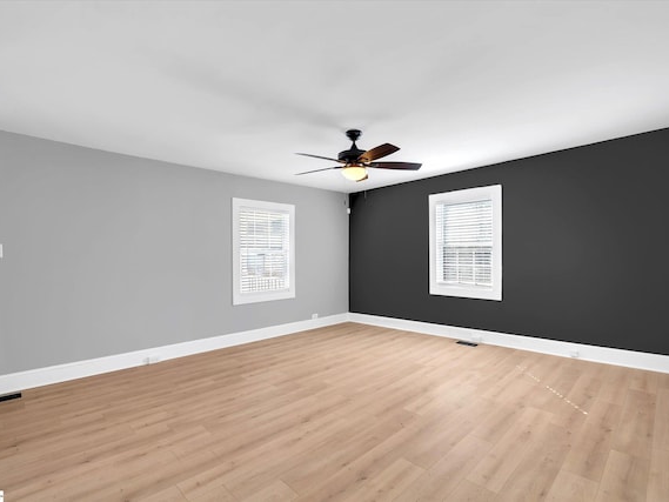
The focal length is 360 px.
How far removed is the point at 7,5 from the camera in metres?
1.86

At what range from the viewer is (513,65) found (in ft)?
7.81

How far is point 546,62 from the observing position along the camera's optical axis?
235 centimetres

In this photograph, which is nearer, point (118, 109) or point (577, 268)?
point (118, 109)

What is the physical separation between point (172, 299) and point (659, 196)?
19.3ft

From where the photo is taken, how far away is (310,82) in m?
2.64

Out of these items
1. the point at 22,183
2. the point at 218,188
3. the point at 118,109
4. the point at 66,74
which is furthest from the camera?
the point at 218,188

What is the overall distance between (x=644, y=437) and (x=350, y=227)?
535 cm

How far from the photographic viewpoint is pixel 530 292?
4.71m

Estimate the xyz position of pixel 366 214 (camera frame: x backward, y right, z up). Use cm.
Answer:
(-686, 62, 70)

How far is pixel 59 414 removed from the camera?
124 inches

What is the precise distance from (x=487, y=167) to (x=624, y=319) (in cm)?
255

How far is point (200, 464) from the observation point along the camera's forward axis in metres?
2.32

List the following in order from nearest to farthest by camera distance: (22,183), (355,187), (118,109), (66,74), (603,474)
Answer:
1. (603,474)
2. (66,74)
3. (118,109)
4. (22,183)
5. (355,187)

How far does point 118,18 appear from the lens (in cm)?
195

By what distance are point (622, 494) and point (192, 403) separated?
3185 millimetres

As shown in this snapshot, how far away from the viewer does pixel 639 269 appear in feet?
12.7

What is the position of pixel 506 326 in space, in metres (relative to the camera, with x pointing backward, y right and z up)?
(-4.94, 2.41, -1.05)

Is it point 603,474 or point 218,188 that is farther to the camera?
point 218,188

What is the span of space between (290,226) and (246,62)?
154 inches

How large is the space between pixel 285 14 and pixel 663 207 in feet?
14.0

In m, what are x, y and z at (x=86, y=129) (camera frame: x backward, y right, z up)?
(-3.63, -2.46, 1.20)

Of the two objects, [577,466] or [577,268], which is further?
[577,268]
